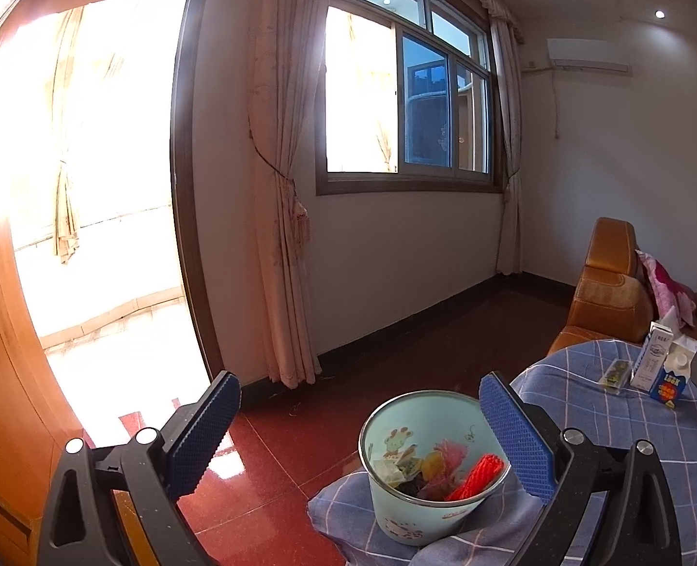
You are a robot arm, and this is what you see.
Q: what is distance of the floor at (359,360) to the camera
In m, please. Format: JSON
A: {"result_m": 1.55}
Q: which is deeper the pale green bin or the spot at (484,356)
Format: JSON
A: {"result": "spot at (484,356)"}
